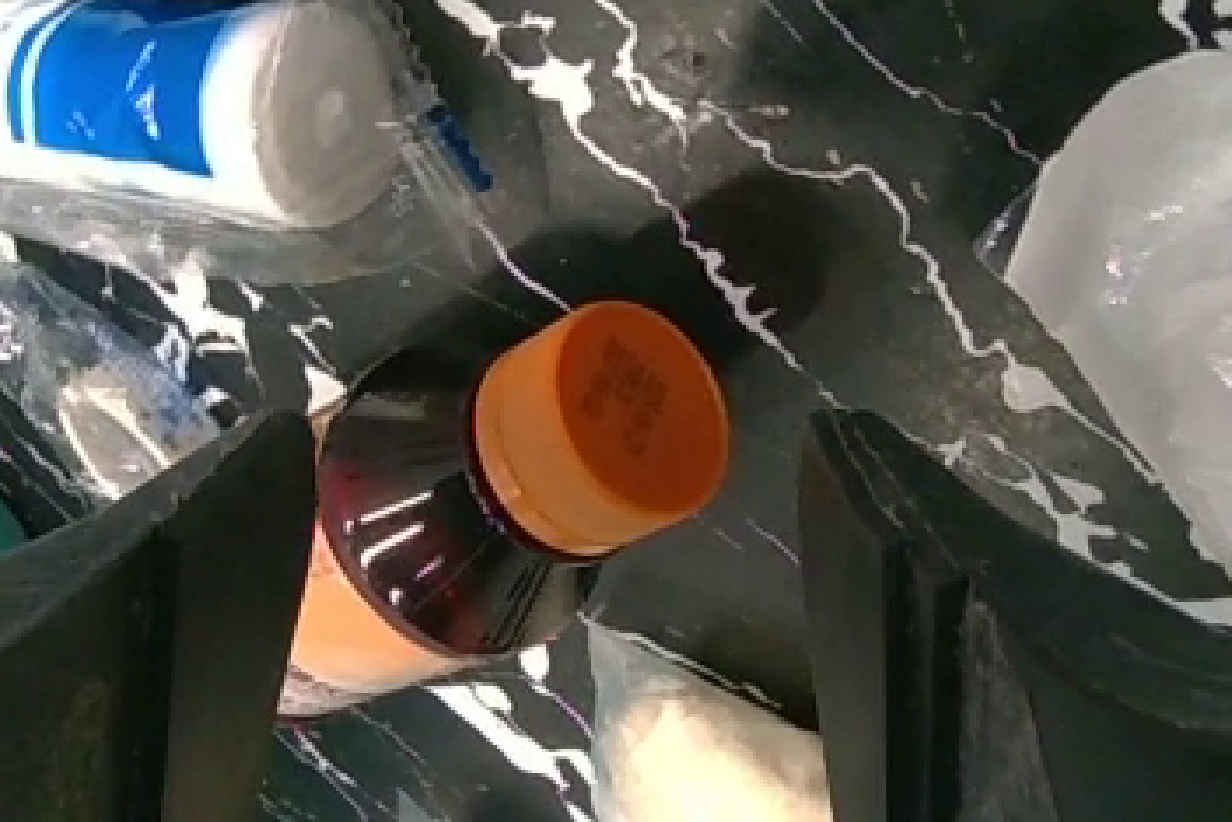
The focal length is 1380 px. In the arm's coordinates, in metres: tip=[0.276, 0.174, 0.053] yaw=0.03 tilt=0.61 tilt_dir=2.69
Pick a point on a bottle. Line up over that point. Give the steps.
Bottle: at (523, 498)
Going straight down, the gripper lands at: (725, 260)
Offset right in the image ≈ -0.008 m
Offset up in the image ≈ -0.017 m
Image right, in the arm's axes = (cos(yaw), sin(yaw)) = (cos(0.03), sin(0.03)) = (1.000, 0.030)
Image up, in the arm's axes = (-sin(yaw), cos(yaw)) = (-0.030, 1.000)
Move = offset right × image right + offset up × image up = -0.008 × (1.000, 0.030) + (-0.017) × (-0.030, 1.000) = (-0.007, -0.017) m
Goal = tip + move = (0.276, 0.174) + (-0.007, -0.017) = (0.269, 0.157) m
Length of the move = √((-0.007)² + (-0.017)²) = 0.018 m
Already lined up (within 0.02 m)? 0.018 < 0.02, so yes
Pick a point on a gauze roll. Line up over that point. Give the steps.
Gauze roll: at (134, 96)
Going straight down, the gripper lands at: (725, 260)
Offset right in the image ≈ -0.072 m
Offset up in the image ≈ 0.016 m
Image right, in the arm's axes = (cos(yaw), sin(yaw)) = (cos(0.03), sin(0.03)) = (1.000, 0.030)
Image up, in the arm's axes = (-sin(yaw), cos(yaw)) = (-0.030, 1.000)
Move = offset right × image right + offset up × image up = -0.072 × (1.000, 0.030) + 0.016 × (-0.030, 1.000) = (-0.072, 0.014) m
Goal = tip + move = (0.276, 0.174) + (-0.072, 0.014) = (0.204, 0.188) m
Length of the move = √((-0.072)² + 0.014²) = 0.073 m
Already lined up (within 0.02 m)? 0.073 ≥ 0.02, so no
